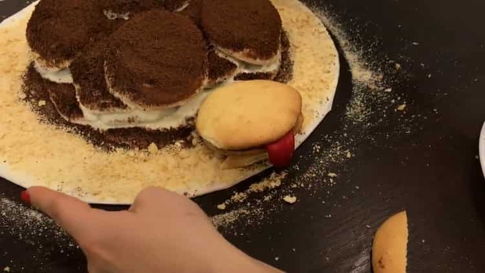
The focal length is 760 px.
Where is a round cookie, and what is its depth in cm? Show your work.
Position in the image: (249, 114)
Opposite edges: (196, 125), (301, 102)
Apparent size = sqrt((301 - 196)^2 + (125 - 102)^2) = 107 px
Real size: about 7.8 cm
Depth = focal length * real size / apparent size = 760 * 7.8 / 107 = 55.4 cm
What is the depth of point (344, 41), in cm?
68.6
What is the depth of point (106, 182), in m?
0.559
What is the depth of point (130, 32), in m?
0.596
